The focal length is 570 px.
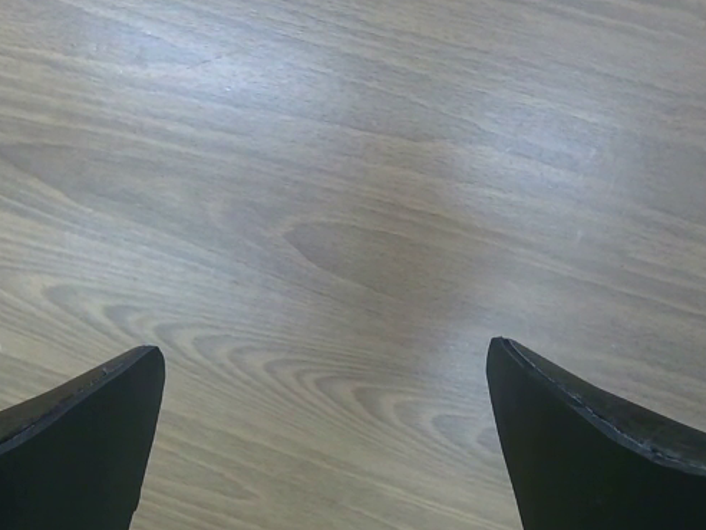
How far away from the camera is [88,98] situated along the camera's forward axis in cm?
27.5

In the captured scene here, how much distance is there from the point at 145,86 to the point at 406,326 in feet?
0.555

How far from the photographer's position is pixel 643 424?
0.290ft

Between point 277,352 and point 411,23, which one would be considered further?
point 277,352

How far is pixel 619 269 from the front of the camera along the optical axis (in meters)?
0.254

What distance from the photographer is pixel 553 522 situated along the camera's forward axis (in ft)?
0.343

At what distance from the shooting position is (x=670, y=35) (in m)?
0.235

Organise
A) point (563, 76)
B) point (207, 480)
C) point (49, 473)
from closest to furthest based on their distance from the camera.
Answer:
point (49, 473) → point (563, 76) → point (207, 480)

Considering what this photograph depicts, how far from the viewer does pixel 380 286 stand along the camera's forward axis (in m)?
0.271

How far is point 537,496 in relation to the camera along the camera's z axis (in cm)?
11.3

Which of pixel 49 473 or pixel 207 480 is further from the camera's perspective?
pixel 207 480

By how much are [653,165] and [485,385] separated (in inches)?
4.83

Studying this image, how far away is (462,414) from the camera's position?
27.7 centimetres

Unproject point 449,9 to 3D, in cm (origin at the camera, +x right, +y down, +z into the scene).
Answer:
(4.1, -10.9, 24.5)

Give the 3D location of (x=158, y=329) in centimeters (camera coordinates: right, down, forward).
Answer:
(-10.1, 3.4, 29.2)

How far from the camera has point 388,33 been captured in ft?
0.821

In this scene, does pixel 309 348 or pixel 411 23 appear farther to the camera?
pixel 309 348

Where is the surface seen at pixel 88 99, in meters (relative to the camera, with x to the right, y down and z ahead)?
(-0.129, -0.080, 0.275)

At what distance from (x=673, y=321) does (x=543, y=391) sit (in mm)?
180

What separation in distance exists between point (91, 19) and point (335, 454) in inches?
9.63

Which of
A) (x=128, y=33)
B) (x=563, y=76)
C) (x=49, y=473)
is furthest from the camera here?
(x=128, y=33)

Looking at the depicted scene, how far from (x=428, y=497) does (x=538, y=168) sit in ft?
0.561

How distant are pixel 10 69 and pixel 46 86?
0.068ft
